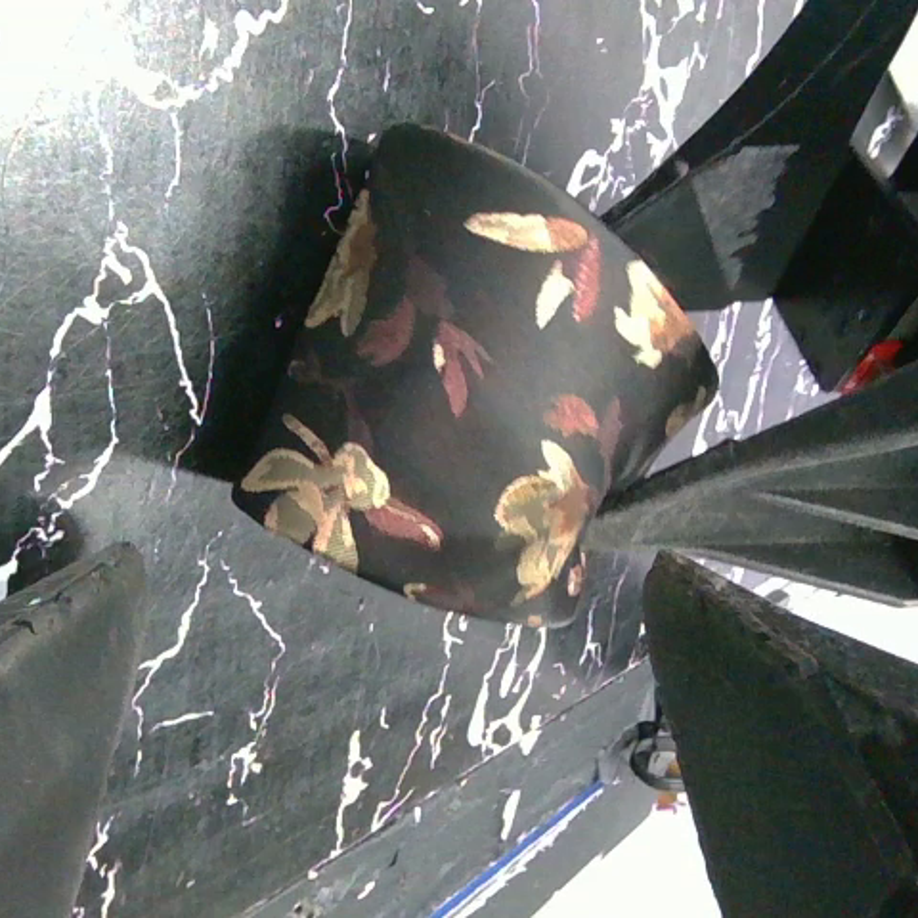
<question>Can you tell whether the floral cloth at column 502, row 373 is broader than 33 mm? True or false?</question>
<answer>True.</answer>
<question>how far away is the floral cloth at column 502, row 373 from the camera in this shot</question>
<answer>It's roughly 146 mm from the lens.</answer>
